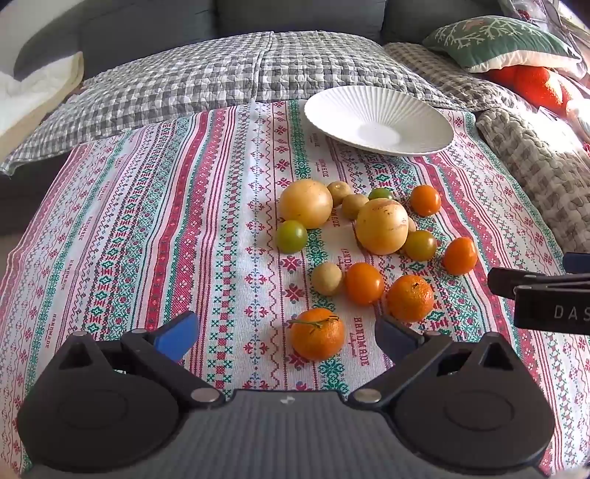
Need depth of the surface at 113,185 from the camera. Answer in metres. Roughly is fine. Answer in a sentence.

The distance from the camera to the surface at 113,185 is 0.32 m.

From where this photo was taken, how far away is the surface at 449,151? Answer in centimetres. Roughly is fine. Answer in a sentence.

The camera sees the surface at 449,151 at a depth of 33 cm.

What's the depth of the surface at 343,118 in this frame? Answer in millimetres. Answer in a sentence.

The distance from the camera to the surface at 343,118 is 362 mm.

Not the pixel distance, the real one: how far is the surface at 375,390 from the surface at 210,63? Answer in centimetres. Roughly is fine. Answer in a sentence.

The Euclidean distance from the surface at 375,390 to the surface at 210,63 measures 57 cm.

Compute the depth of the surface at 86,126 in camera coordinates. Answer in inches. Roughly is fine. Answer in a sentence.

The surface at 86,126 sits 16 in from the camera.

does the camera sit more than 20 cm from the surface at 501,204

yes

